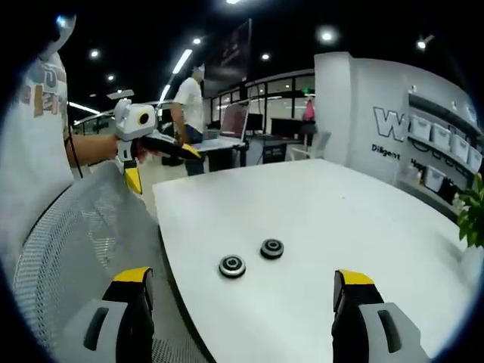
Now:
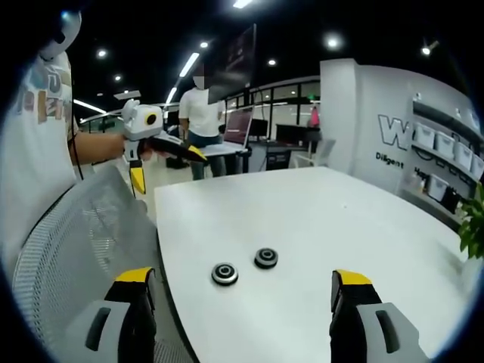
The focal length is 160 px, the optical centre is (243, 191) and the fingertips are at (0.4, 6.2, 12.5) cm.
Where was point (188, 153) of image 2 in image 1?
[182, 151]
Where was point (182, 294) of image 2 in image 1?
[190, 288]
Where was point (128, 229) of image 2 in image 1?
[127, 228]
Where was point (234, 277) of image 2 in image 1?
[241, 269]
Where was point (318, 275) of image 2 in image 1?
[322, 266]
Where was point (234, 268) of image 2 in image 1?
[241, 259]
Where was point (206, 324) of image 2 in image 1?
[216, 317]
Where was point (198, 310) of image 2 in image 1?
[207, 304]
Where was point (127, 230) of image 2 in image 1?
[127, 229]
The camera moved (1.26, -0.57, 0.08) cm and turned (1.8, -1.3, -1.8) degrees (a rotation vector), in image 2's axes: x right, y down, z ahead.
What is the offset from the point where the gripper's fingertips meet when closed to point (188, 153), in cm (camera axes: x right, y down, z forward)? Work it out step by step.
Same point in image 1: (182, 151)
Lens distortion: small
Corrected for the turn = (182, 151) rotated by (-1.8, 1.3, 1.8) degrees = (188, 155)
Parallax in y = 155 - 153 = 2 px, too small to triangulate
Estimated depth ≈ 30.9 cm
Right of the camera ≈ -11.4 cm
Down from the camera ≈ -8.0 cm
Offset = (right, down, depth) - fingertips = (-11.4, -8.0, 30.9) - (0.4, 6.2, 12.5) = (-11.8, -14.2, 18.4) cm
Between the fingers? no
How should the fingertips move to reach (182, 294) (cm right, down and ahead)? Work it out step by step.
Same point in image 1: (190, 288)
Lens distortion: too large to triangulate
Estimated depth ≈ 19.9 cm
Right of the camera ≈ -9.6 cm
Down from the camera ≈ 16.0 cm
Offset = (right, down, depth) - fingertips = (-9.6, 16.0, 19.9) - (0.4, 6.2, 12.5) = (-10.0, 9.8, 7.4) cm
Between the fingers? no
